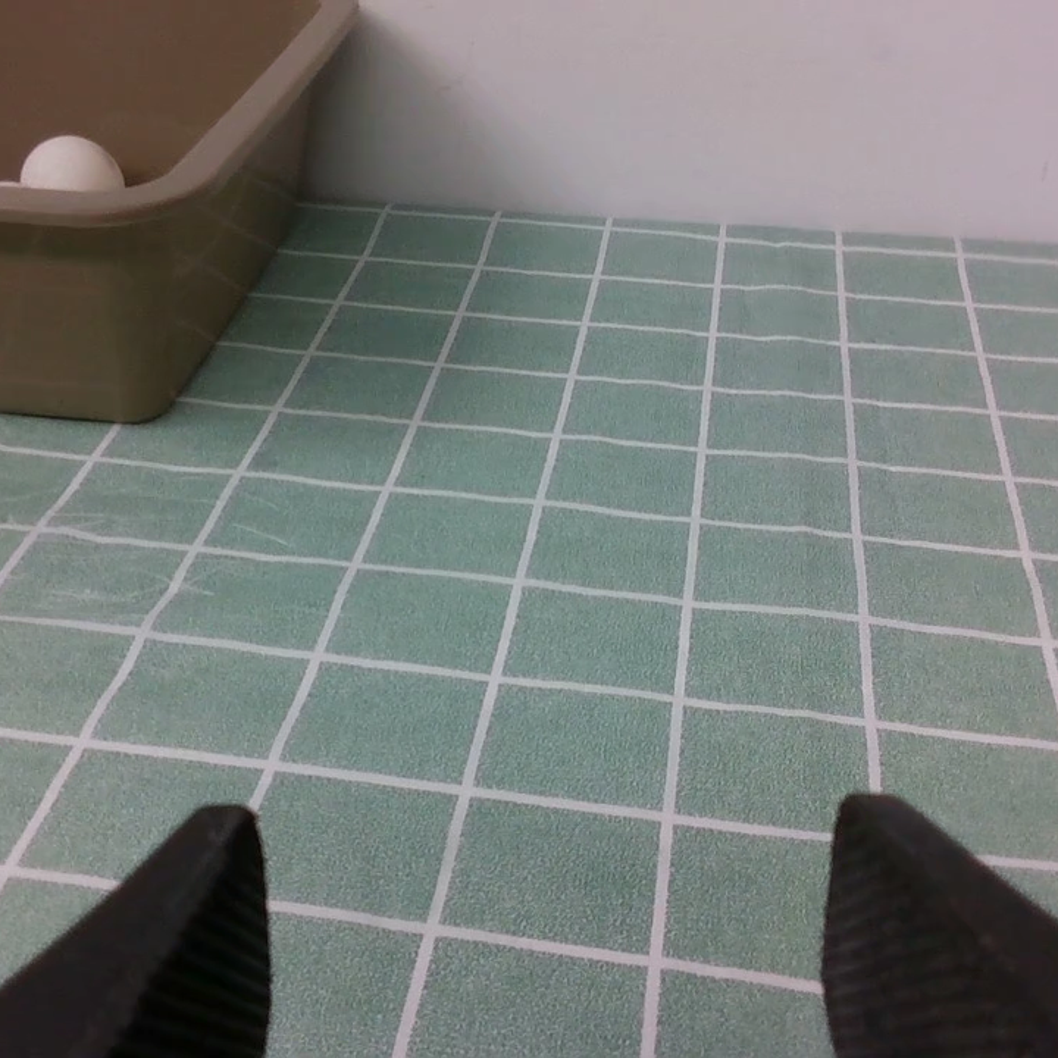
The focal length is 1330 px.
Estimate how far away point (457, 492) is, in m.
0.415
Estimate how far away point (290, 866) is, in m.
0.299
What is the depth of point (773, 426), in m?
0.447
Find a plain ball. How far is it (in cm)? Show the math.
Pixel: (69, 163)
Edges: (24, 163), (116, 163)
Size in pixels = 116 - 24 = 92 px
Real size ≈ 3.5 cm
Depth = focal length · real size / size in pixels = 1330 · 3.5 / 92 = 50.6 cm
